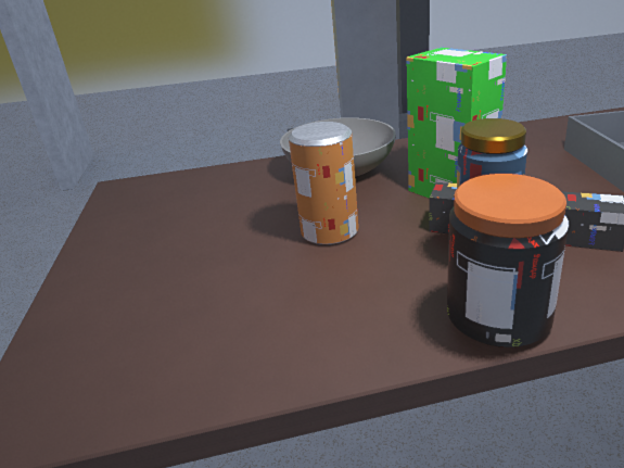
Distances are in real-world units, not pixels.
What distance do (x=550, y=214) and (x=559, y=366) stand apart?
13.8cm

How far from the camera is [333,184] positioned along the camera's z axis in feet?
1.70

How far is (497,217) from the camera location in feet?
1.12

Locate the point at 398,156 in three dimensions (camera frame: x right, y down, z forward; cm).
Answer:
(13.2, -11.7, 75.6)

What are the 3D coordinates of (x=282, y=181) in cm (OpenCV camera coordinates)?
(-4.1, -7.4, 71.9)

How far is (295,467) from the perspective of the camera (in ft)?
4.00

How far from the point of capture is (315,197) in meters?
0.53

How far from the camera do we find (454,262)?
0.39 meters

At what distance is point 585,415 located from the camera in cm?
122.6

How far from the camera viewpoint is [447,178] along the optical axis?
1.940 ft

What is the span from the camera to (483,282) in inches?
14.50

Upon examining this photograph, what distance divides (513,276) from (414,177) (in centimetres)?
29.8

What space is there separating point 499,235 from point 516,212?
2.0 cm

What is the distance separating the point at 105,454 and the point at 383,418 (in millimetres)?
1043
